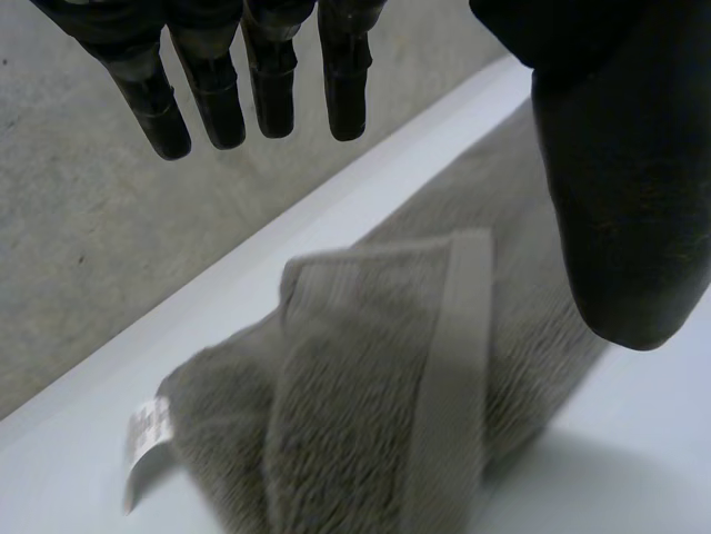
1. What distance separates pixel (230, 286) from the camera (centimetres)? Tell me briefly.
Around 47.2 centimetres.
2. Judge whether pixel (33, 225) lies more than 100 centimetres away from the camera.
no
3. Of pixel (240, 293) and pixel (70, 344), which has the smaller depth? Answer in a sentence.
That would be pixel (240, 293).
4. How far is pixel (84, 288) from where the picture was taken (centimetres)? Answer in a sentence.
I'd say 53.0 centimetres.
